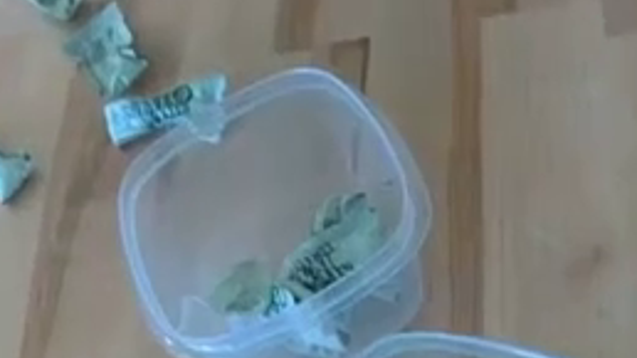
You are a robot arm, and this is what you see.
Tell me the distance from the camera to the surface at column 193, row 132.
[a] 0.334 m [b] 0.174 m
a
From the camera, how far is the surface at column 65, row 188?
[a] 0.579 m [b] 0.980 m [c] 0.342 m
c
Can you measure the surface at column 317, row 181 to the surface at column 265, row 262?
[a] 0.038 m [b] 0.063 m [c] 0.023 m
a
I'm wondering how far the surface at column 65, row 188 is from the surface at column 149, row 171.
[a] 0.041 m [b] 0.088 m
a
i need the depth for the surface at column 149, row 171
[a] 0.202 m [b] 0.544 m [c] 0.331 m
c
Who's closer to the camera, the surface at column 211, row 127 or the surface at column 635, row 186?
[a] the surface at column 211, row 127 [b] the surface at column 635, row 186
b
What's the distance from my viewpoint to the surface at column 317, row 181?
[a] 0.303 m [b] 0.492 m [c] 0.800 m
a
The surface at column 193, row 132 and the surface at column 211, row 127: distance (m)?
0.009 m
